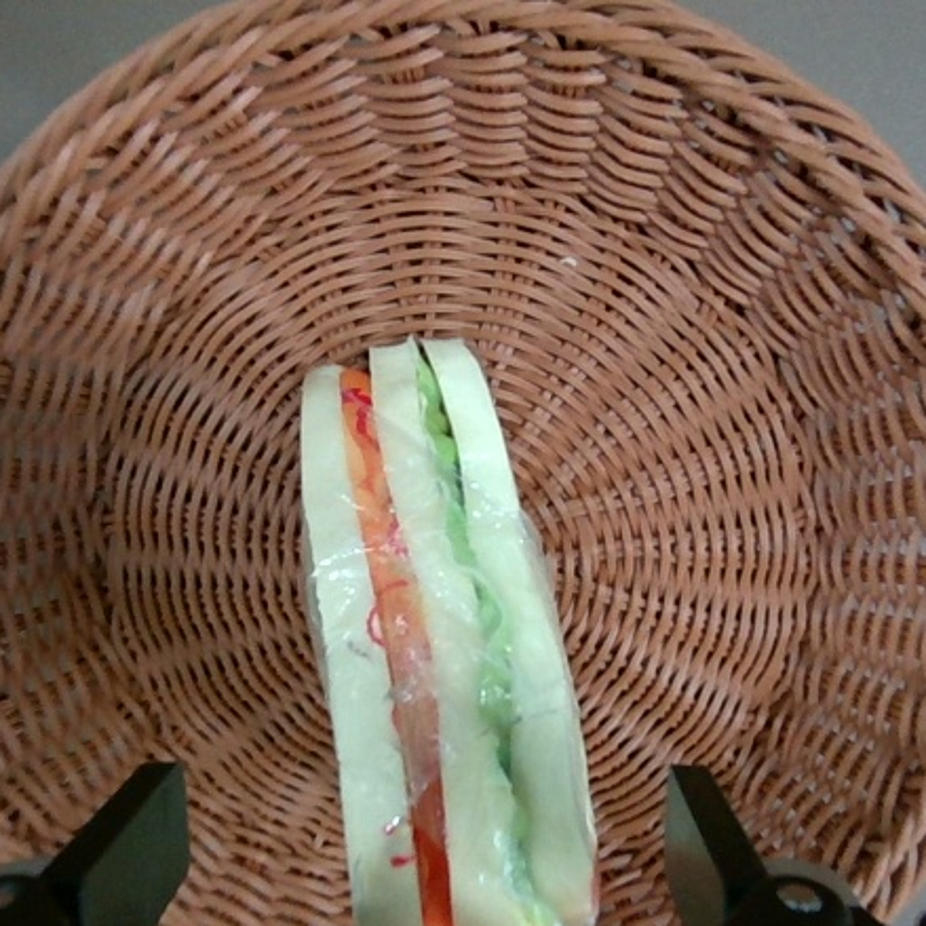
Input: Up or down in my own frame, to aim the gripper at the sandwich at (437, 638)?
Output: up
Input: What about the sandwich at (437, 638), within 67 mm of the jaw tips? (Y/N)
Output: Y
